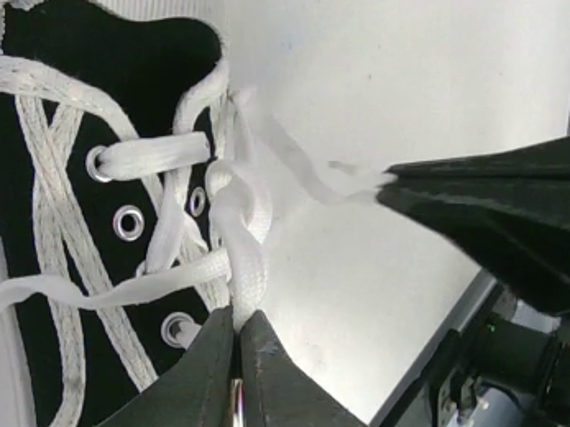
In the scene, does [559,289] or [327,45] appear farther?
[327,45]

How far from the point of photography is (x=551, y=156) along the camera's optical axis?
0.696ft

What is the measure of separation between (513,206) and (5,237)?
0.496 ft

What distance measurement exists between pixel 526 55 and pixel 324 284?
313mm

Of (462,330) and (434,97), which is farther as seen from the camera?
(462,330)

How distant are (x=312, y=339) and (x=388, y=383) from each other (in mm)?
143

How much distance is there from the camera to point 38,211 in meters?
0.147

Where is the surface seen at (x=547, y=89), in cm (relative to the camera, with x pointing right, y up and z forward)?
(25.3, 11.9, 64.3)

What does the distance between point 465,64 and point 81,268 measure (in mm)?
370

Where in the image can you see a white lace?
(250, 232)

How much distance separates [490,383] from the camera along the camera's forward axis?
24.46 inches

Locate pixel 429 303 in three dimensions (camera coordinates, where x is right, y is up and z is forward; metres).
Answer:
(0.115, -0.072, 0.519)

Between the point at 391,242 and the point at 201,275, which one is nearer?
the point at 201,275

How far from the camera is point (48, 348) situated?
149 millimetres

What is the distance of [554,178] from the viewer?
8.29 inches

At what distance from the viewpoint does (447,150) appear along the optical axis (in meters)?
0.469

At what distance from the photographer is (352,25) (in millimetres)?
329

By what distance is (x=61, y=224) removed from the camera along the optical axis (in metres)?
0.150
